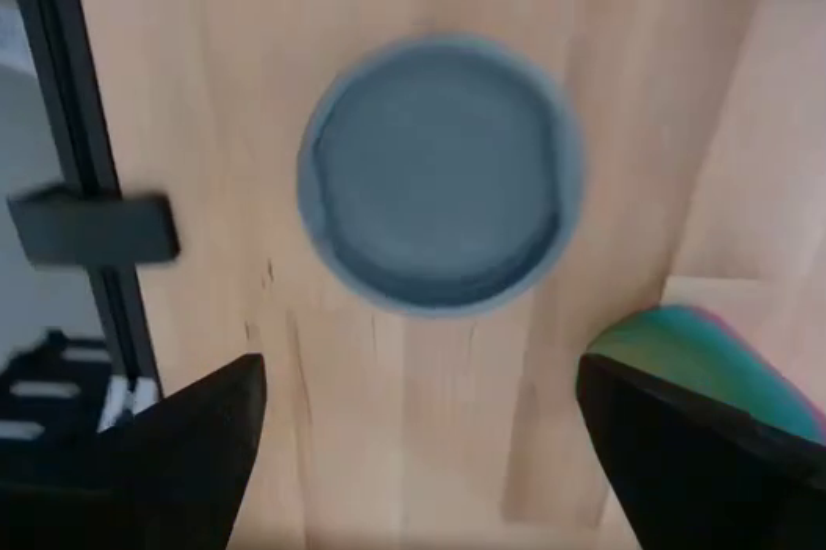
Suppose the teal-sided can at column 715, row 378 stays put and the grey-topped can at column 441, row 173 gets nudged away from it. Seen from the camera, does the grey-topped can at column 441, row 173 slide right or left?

left

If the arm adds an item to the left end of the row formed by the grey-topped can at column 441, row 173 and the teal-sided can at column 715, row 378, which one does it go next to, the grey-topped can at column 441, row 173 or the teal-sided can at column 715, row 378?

the grey-topped can

